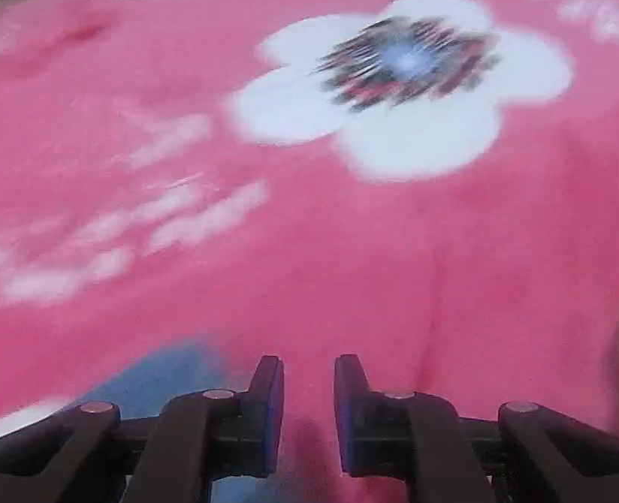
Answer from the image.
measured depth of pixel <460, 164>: 271 millimeters
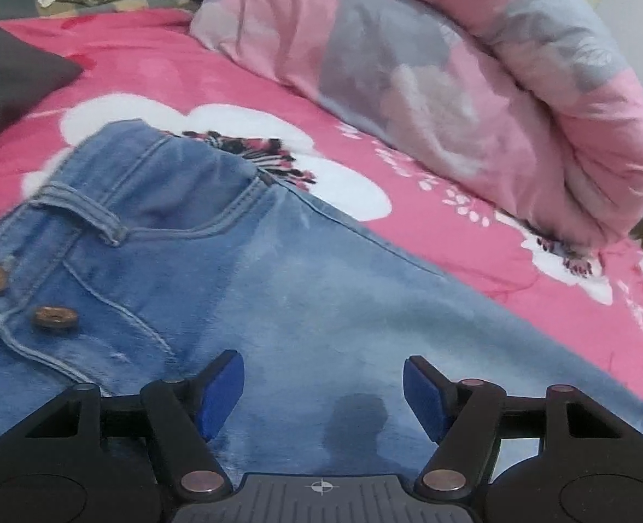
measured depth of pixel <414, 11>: 388 millimeters
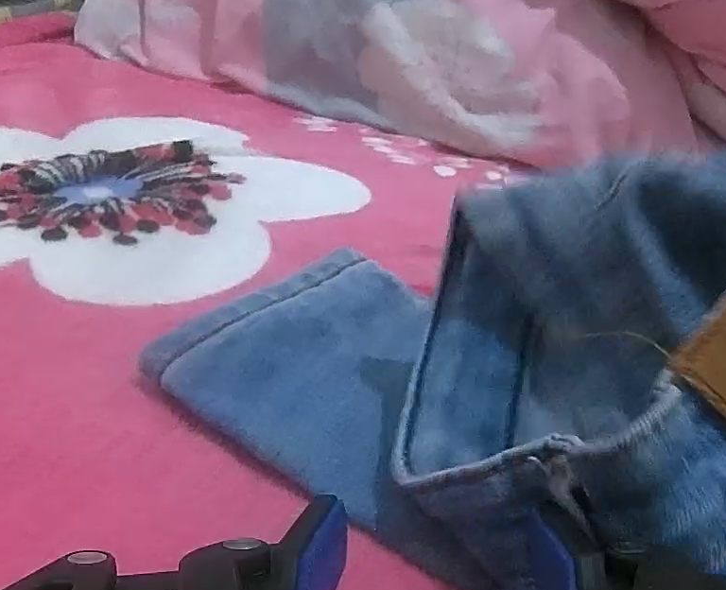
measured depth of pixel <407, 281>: 314 millimeters
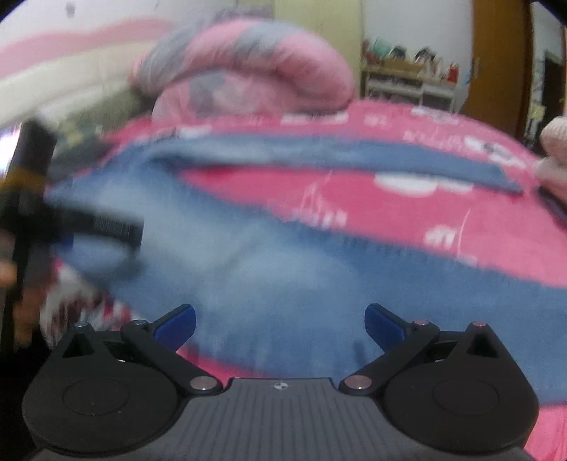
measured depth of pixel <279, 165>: 411 millimeters
